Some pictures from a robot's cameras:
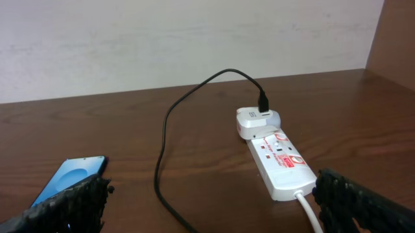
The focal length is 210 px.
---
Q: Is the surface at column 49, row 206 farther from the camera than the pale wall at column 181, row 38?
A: No.
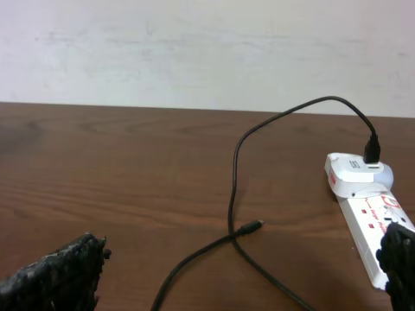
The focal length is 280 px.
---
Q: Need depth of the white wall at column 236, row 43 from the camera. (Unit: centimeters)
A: 53.6
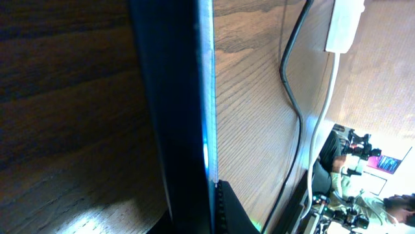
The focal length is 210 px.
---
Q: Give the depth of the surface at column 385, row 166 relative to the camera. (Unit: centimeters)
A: 241.5
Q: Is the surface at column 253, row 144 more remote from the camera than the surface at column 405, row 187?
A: No.
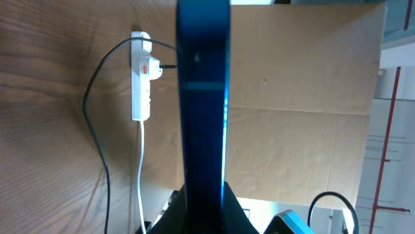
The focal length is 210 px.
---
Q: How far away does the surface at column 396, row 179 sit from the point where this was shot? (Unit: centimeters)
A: 293.8
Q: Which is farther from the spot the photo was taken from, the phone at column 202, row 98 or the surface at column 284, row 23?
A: surface at column 284, row 23
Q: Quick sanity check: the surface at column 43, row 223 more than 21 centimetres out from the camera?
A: Yes.
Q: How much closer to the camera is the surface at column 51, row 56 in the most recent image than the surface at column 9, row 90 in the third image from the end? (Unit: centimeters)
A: 38.9
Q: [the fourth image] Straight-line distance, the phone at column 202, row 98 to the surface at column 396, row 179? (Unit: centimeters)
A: 401.2
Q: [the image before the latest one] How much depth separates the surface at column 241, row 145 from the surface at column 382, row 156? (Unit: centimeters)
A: 221.2
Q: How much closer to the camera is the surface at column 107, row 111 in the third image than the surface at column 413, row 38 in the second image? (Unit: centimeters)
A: 40.9
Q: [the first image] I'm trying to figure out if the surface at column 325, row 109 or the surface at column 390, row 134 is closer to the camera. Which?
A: surface at column 390, row 134
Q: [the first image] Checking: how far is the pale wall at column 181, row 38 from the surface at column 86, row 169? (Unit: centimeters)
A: 38.9
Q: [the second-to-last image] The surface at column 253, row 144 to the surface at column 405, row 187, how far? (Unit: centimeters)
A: 324.5
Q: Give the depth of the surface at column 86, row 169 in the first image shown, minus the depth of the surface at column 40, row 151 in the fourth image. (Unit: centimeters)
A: 6.7
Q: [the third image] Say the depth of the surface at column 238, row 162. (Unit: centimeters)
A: 17.4
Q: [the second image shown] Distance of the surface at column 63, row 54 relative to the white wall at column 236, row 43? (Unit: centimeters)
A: 35.5
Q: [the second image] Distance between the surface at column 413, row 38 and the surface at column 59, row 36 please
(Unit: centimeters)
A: 68.1
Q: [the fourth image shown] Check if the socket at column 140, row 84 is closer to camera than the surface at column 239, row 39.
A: Yes.
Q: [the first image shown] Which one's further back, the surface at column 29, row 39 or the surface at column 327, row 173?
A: surface at column 29, row 39
